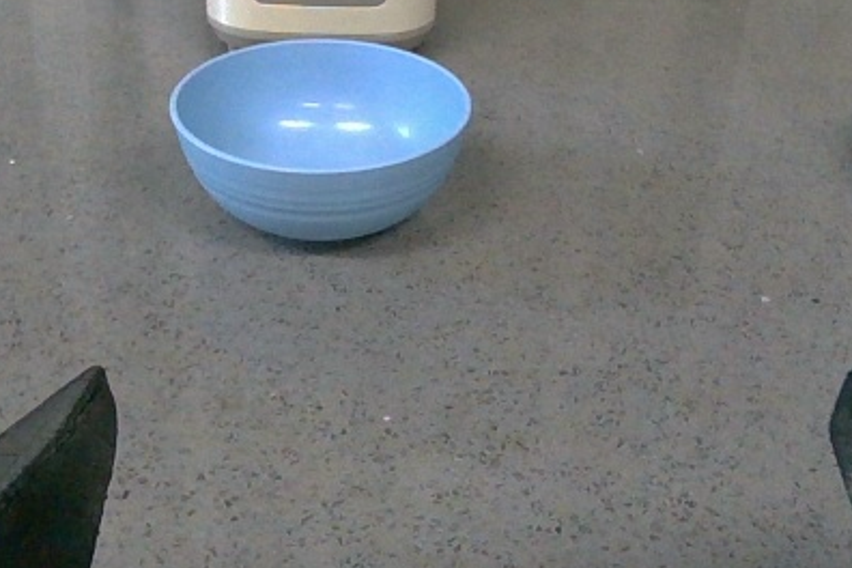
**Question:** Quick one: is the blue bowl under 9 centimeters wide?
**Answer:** No

